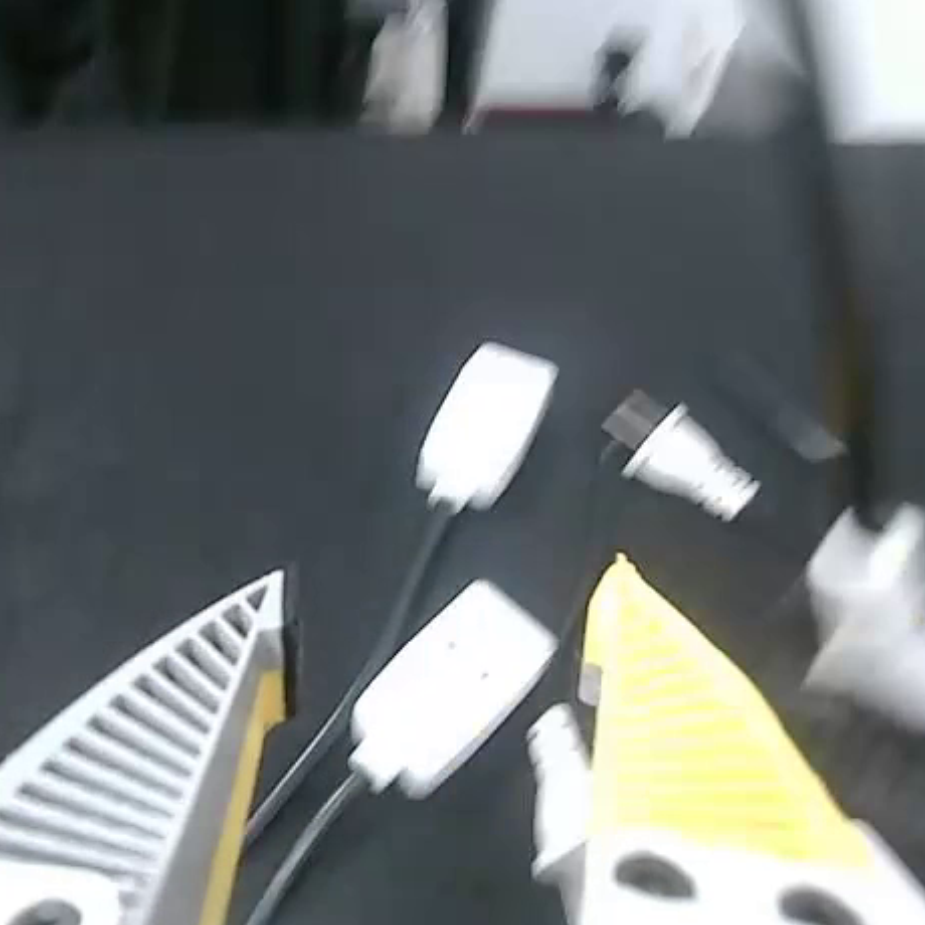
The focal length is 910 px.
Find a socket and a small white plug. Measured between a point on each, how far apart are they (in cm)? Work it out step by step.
Socket: at (449, 688), depth ≈ 24.0 cm
Small white plug: at (558, 781), depth ≈ 23.4 cm
Difference across the image ≈ 3.4 cm
Depth difference = 24.0 - 23.4 = 0.6 cm
Distance = sqrt(difference across the image^2 + depth difference^2) = sqrt(3.4^2 + 0.6^2) = 3.5 cm
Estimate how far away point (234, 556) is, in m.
0.285
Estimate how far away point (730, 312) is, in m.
0.380
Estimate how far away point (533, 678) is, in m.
0.251
